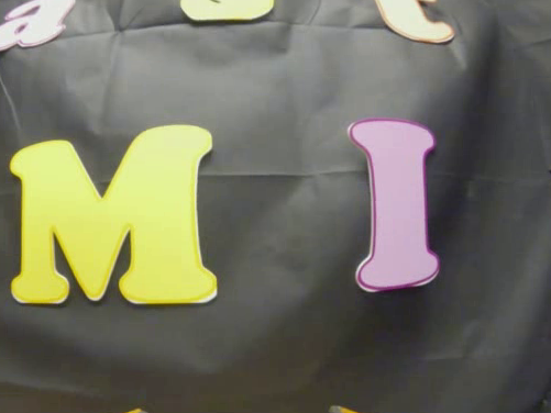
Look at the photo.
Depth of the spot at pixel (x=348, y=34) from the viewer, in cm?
around 73.4cm
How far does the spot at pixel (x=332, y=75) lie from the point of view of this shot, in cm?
around 69.3cm
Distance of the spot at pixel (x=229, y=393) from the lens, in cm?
around 52.0cm
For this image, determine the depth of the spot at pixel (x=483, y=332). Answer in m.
around 0.614m
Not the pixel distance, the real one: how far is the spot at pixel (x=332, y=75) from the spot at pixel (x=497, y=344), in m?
around 0.734m
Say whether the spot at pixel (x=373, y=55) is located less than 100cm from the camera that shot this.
yes
